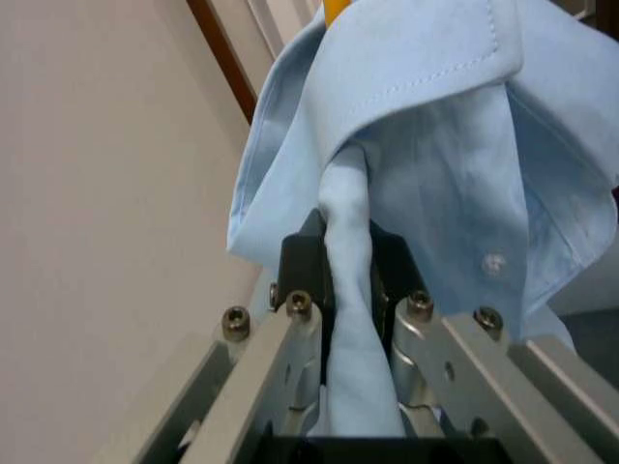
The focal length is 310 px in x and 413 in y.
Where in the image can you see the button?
(495, 261)

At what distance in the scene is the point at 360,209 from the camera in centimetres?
12.3
